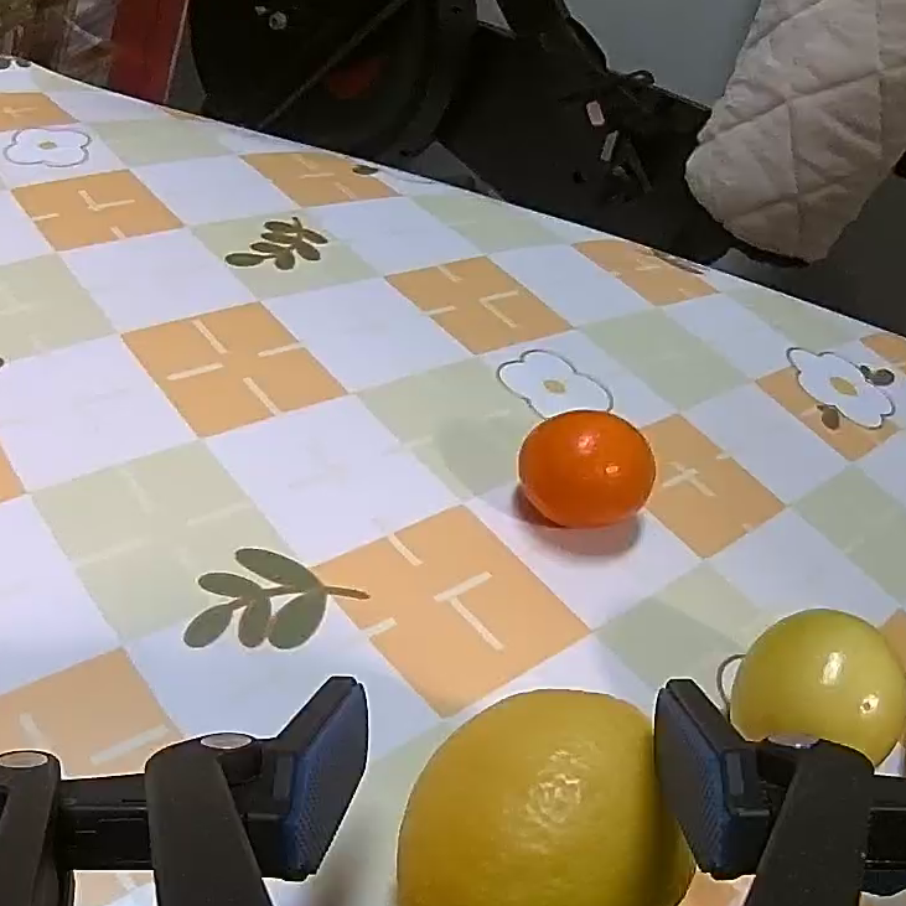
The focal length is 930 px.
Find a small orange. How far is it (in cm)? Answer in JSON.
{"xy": [586, 462], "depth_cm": 25.9}
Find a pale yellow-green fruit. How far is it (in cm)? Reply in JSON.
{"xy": [821, 674], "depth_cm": 21.0}
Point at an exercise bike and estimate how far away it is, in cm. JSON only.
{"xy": [338, 26], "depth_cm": 107.0}
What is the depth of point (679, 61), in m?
1.194
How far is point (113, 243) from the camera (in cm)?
31.2
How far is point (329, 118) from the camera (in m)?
1.165
